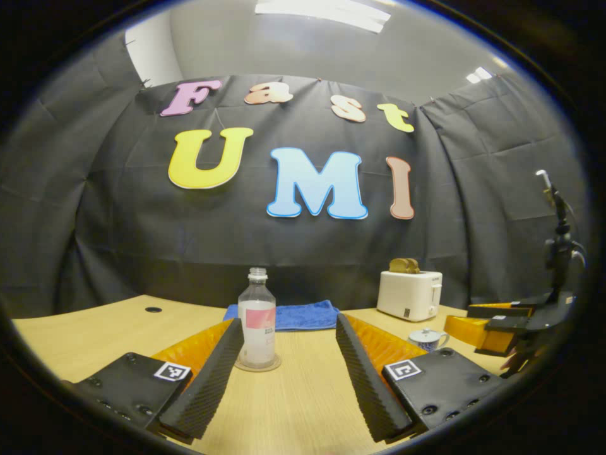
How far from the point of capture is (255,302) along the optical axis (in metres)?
0.28

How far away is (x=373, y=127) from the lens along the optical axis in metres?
0.82

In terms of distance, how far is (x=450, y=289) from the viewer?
0.64 metres

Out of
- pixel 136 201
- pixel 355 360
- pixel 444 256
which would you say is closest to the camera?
pixel 355 360

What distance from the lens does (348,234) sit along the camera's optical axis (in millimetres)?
694

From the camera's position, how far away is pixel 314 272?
65.7 centimetres

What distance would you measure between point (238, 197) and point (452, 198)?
3.219ft

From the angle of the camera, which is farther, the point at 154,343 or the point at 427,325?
the point at 427,325

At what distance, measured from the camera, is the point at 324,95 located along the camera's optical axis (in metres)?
0.84

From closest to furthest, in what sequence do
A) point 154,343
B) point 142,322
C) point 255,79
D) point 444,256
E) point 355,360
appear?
1. point 355,360
2. point 154,343
3. point 142,322
4. point 444,256
5. point 255,79

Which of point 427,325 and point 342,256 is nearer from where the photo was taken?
point 427,325

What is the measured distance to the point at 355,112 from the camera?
0.83 meters

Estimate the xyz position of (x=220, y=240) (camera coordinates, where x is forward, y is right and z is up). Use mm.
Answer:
(629, -273, -49)

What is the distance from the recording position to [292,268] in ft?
2.12

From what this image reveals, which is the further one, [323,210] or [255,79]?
[255,79]

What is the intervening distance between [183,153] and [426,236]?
43.36 inches

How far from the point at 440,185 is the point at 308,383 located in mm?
1022

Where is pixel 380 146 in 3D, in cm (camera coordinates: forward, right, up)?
(80.3, 36.1, 41.3)

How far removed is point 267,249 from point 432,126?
4.030ft

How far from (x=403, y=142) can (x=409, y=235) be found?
53.1 cm

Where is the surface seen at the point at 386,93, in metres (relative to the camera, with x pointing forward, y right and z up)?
(0.967, 0.580, 0.998)

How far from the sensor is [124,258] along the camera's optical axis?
1.789ft

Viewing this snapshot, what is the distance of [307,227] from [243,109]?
0.70 meters
